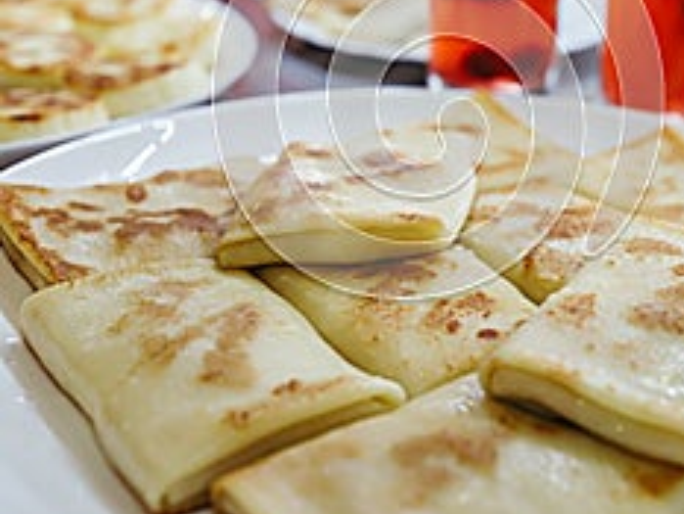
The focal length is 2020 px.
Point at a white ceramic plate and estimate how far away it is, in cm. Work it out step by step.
Position in the image: (409, 10)
Endpoints: (271, 10), (603, 13)
Size in pixels = √((603 − 271)² + (13 − 10)²) = 332 px
True size ≈ 14.4 cm
Depth = focal length × true size ÷ size in pixels = 2020 × 14.4 ÷ 332 = 87.6 cm
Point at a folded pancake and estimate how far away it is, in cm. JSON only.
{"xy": [453, 512], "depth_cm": 51.1}
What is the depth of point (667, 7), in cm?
79.2
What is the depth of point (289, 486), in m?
0.517
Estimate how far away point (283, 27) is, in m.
0.864
